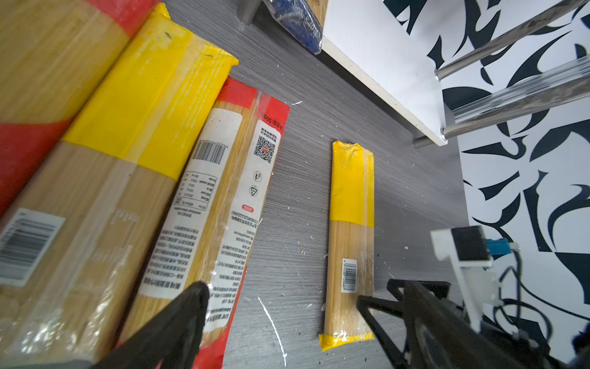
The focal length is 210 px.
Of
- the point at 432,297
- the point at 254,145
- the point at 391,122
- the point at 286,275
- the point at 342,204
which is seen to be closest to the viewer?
the point at 432,297

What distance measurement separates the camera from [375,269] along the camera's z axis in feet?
1.134

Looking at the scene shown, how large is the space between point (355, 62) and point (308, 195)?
0.199 metres

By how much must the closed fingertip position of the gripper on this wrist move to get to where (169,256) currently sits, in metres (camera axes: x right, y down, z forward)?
(-0.102, 0.007, 0.066)

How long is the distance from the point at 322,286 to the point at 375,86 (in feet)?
0.990

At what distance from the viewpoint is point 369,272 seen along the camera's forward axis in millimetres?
290

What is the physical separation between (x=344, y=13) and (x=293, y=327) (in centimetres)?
41.3

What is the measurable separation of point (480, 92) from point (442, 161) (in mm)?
340

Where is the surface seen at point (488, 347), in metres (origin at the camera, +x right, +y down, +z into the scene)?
(0.050, 0.043, 0.055)

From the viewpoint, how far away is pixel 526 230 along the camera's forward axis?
0.592 metres

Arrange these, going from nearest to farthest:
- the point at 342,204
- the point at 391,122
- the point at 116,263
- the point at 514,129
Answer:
the point at 116,263 < the point at 342,204 < the point at 391,122 < the point at 514,129

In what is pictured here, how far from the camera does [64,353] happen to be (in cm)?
12.6

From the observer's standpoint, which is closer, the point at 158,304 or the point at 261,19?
the point at 158,304

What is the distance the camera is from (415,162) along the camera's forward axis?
20.05 inches

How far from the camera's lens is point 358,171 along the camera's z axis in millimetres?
320

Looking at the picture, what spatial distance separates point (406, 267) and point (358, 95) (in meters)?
0.329

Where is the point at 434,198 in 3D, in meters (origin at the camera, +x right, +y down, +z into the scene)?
(0.343, 0.052, 0.532)

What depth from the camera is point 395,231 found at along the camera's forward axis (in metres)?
0.399

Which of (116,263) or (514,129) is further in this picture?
(514,129)

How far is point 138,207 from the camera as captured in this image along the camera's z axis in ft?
0.517

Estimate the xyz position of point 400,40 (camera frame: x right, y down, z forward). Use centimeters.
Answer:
(20.6, -26.5, 42.9)

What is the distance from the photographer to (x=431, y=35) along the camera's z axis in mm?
576

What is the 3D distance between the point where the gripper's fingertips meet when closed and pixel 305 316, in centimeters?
19.5

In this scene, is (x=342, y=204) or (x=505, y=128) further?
(x=505, y=128)

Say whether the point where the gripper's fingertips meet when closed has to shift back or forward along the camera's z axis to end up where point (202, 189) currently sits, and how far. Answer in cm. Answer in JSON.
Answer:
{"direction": "forward", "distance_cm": 8.9}

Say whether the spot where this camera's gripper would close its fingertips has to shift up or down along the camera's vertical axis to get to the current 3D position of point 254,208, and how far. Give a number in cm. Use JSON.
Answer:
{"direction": "up", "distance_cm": 2.1}

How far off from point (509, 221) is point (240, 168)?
32.16 inches
